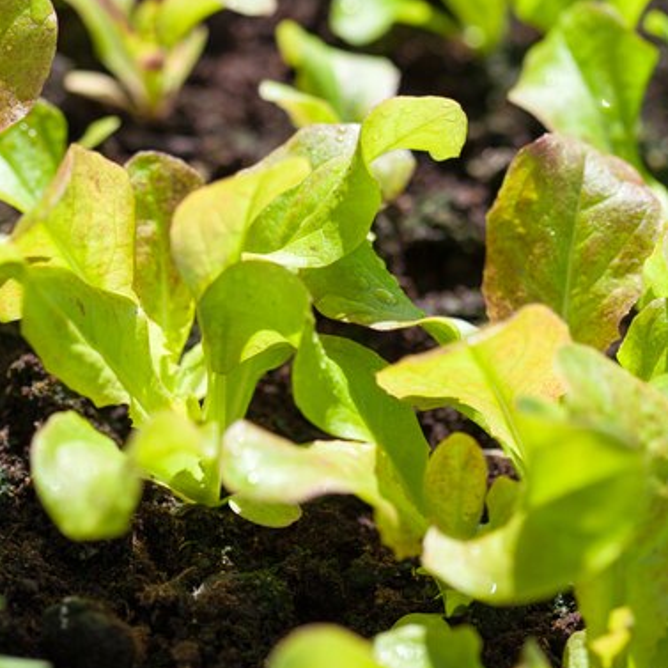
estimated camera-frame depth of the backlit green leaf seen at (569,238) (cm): 43.4
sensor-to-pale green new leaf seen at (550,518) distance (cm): 35.7
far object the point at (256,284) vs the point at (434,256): point at (434,256)
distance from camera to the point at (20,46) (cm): 42.9
